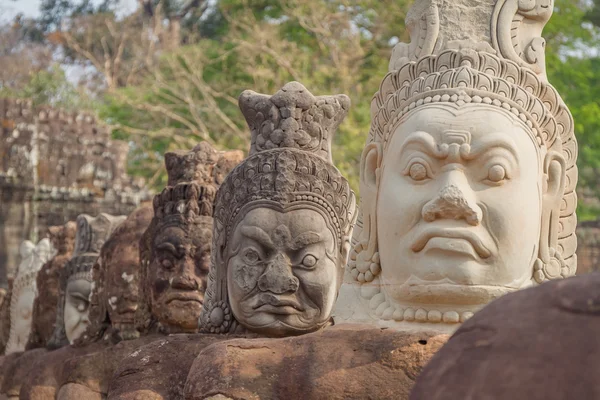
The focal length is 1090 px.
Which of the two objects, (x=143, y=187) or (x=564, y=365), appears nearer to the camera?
(x=564, y=365)

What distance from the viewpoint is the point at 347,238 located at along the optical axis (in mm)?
5801

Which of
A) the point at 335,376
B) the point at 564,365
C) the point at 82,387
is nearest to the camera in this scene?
the point at 564,365

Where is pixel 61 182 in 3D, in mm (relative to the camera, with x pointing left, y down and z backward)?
(4051, -297, -18484)

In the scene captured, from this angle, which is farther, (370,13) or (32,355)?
(370,13)

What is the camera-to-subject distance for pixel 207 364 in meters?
4.37

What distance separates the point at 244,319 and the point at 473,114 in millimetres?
1787

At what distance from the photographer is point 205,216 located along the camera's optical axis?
7.00 m

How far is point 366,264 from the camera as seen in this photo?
4.68 m

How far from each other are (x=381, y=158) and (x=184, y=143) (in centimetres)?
1532

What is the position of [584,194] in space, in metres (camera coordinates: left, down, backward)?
(-5.39, -0.10, -20.61)

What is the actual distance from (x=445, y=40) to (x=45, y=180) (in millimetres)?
14341

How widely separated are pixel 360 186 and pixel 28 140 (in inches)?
550

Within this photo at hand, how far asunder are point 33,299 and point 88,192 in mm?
5459

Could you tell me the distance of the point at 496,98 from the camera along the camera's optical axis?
4457mm

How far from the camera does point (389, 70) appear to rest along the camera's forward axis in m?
5.09

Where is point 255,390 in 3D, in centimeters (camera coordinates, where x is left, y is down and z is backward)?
(17, 74, -421)

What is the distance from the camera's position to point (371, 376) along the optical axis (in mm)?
4027

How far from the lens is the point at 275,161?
18.4ft

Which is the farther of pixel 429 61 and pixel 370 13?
pixel 370 13

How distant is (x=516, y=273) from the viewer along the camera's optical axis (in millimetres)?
4316

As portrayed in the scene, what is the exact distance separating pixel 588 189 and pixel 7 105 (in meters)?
11.1

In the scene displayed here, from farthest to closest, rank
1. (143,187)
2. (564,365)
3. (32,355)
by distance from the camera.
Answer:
(143,187)
(32,355)
(564,365)
